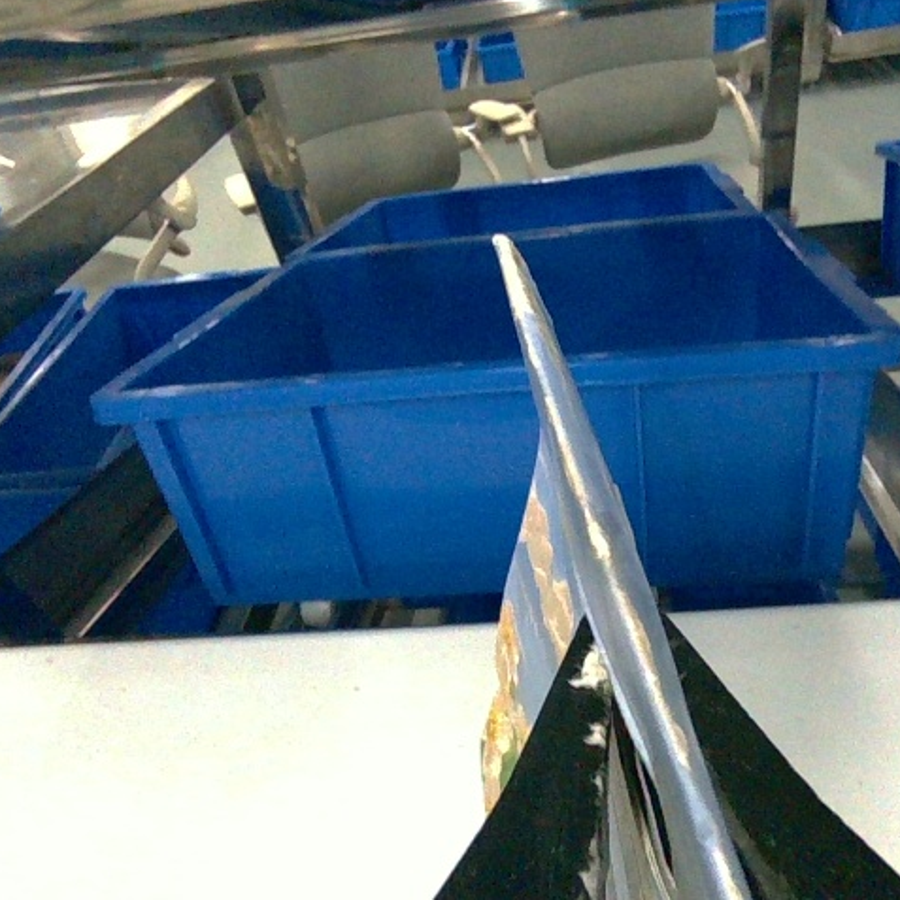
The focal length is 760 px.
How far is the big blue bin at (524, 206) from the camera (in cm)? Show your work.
True span ≈ 46.6 cm
Endpoints: (334, 225), (736, 185)
Span in pixels = √((736 − 334)² + (225 − 185)²) = 404 px
Distance from the camera = focal length × true span / span in pixels = 760 × 46.6 / 404 = 87.7 cm
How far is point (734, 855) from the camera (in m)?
0.065
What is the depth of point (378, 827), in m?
0.352
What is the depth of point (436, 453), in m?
0.455
